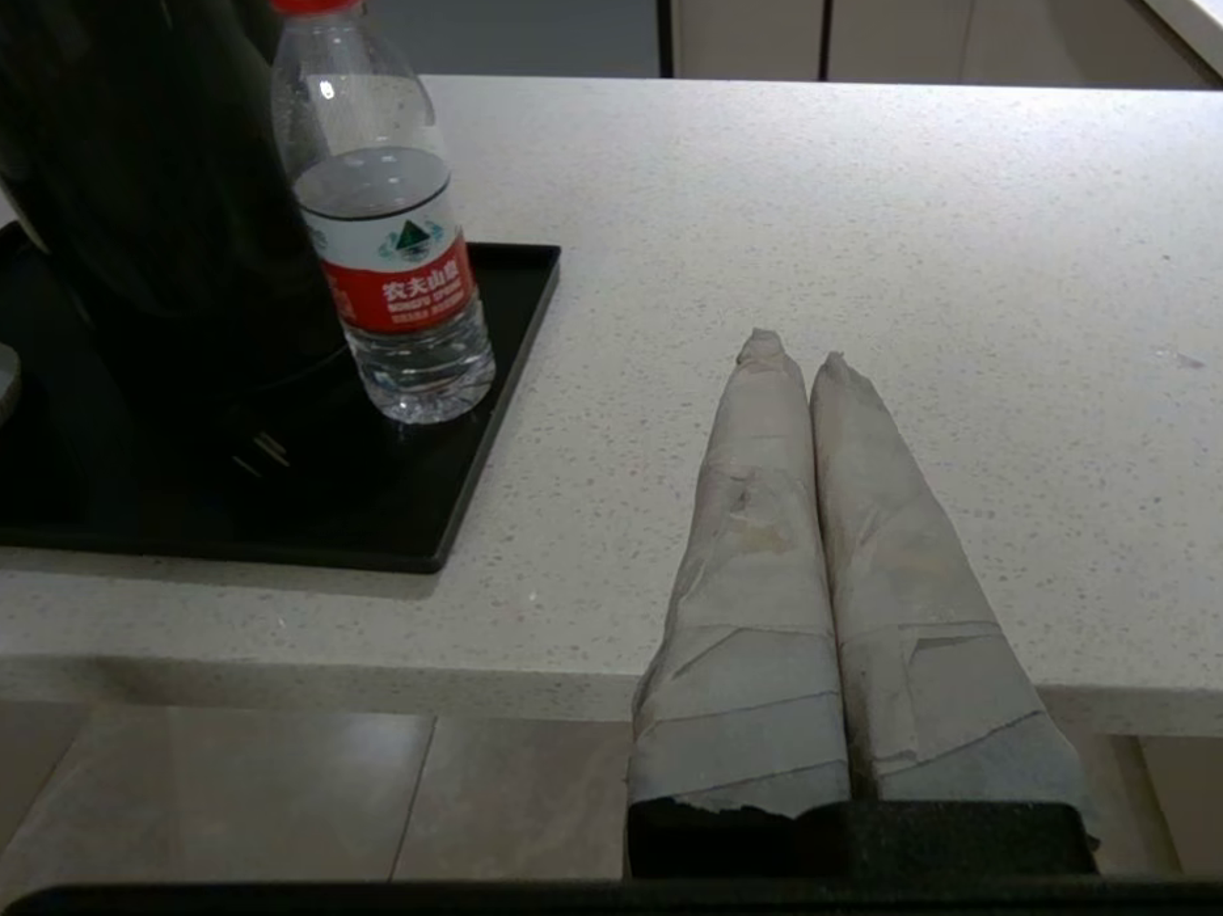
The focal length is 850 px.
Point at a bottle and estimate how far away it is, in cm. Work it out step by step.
Location: (359, 144)
Edges: (302, 213), (449, 168)
Size in pixels = √((449 − 302)² + (213 − 168)²) = 154 px
True size ≈ 6.3 cm
Depth = focal length × true size / size in pixels = 850 × 6.3 / 154 = 34.8 cm
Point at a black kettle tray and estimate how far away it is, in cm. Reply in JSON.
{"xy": [80, 481], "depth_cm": 39.3}
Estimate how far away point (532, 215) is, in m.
0.575
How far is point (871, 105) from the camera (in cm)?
70.4
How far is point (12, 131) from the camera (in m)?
0.327
